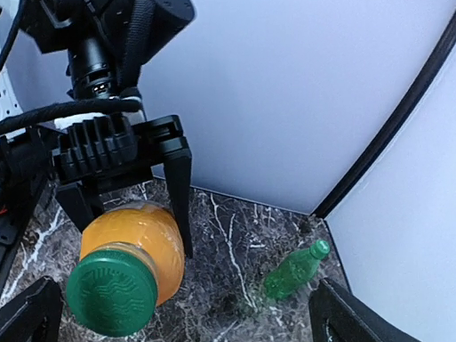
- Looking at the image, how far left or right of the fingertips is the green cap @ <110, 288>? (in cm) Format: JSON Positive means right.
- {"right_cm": -3.2}
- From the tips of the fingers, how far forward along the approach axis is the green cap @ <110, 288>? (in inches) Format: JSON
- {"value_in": 0.6}
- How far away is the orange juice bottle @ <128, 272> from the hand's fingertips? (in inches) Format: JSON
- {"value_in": 1.3}
